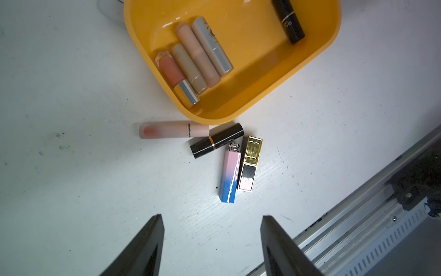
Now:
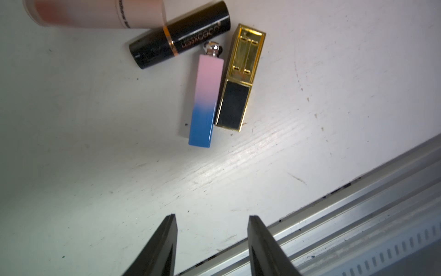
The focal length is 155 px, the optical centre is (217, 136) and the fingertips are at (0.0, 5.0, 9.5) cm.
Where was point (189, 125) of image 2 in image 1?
[219, 188]
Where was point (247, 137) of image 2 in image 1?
[254, 193]
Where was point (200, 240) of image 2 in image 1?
[224, 272]
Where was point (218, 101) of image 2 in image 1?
[238, 175]
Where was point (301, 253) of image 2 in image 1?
out of view
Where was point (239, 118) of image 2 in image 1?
[250, 183]
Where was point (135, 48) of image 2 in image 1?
[194, 149]
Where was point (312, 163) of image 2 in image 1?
[295, 207]
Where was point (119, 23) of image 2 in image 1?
[185, 136]
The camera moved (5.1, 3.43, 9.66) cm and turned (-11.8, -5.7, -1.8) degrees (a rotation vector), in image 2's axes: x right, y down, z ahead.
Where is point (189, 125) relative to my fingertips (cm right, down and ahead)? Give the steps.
Same point in image 1: (219, 188)
Lens distortion: small
With the camera's turn undone = (219, 188) rotated by (11.8, 5.7, 1.8) degrees = (233, 155)
Parallax in x = 233 - 189 = 44 px
Pixels from centre = 233 - 217 = 16 px
Depth = (focal length · move right - pixels from centre · move ahead) / parallax = (155 · 5.1 - 16 · 9.66) / 44 = (790.5 - 154.56) / 44 = 635.94 / 44 = 14.5 cm
Right of the camera = (x - centre x) · depth / focal length = (189 - 217) · 14.5 / 155 = -2.6 cm
Down from the camera = (y - centre y) · depth / focal length = (125 - 136) · 14.5 / 155 = -1.0 cm
From the fingertips = (right, down, depth) - fingertips = (-2.6, -1.0, 14.5) - (0.0, 5.0, 9.5) = (-2.6, -6.0, 5.0) cm
Would closing now pinch that exact spot? no
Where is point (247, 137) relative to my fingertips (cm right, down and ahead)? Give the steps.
Same point in image 1: (254, 193)
Lens distortion: small, but non-square pixels can throw off triangulation
Estimated depth ≈ 15.6 cm
Right of the camera = (x - centre x) · depth / focal length = (247 - 217) · 15.6 / 155 = 3.0 cm
Down from the camera = (y - centre y) · depth / focal length = (137 - 136) · 15.6 / 155 = 0.1 cm
From the fingertips = (right, down, depth) - fingertips = (3.0, 0.1, 15.6) - (0.0, 5.0, 9.5) = (3.0, -4.9, 6.1) cm
Would closing now pinch that exact spot? no
